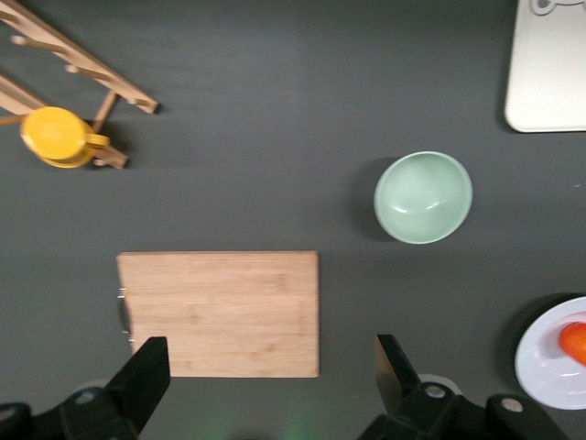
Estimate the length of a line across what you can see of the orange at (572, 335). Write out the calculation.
Real size: about 5.2 cm
Opposite edges: (572, 324), (572, 357)
Size in pixels = 357 - 324 = 33 px
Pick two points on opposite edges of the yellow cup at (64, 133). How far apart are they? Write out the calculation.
Real size: about 7.3 cm
Opposite edges: (46, 161), (77, 116)
Size in pixels = sqrt((77 - 46)^2 + (161 - 116)^2) = 55 px
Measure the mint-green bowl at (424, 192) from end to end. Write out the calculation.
Real size: about 13.6 cm
Opposite edges: (374, 197), (472, 197)
Size in pixels = 472 - 374 = 98 px
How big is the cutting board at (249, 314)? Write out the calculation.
Real size: about 33.1 cm
Opposite edges: (128, 314), (318, 314)
Size in pixels = 318 - 128 = 190 px
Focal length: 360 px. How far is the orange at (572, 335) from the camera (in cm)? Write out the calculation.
Distance from the camera = focal length * real size / size in pixels = 360 * 5.2 / 33 = 56.7 cm
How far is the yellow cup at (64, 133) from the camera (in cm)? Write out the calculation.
Distance from the camera = focal length * real size / size in pixels = 360 * 7.3 / 55 = 47.8 cm
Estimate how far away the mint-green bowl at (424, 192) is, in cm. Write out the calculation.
Distance from the camera = focal length * real size / size in pixels = 360 * 13.6 / 98 = 50.0 cm
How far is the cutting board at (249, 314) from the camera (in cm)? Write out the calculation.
Distance from the camera = focal length * real size / size in pixels = 360 * 33.1 / 190 = 62.7 cm
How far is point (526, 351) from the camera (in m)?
0.59
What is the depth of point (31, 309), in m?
0.64
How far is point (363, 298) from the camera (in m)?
0.60
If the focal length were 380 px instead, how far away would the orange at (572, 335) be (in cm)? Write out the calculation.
Distance from the camera = focal length * real size / size in pixels = 380 * 5.2 / 33 = 59.9 cm
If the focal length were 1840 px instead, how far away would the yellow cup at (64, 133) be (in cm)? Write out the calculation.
Distance from the camera = focal length * real size / size in pixels = 1840 * 7.3 / 55 = 244.2 cm
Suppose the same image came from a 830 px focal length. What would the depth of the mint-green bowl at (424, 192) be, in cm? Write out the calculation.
Distance from the camera = focal length * real size / size in pixels = 830 * 13.6 / 98 = 115.2 cm
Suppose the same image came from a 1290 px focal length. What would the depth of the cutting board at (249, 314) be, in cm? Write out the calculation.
Distance from the camera = focal length * real size / size in pixels = 1290 * 33.1 / 190 = 224.7 cm
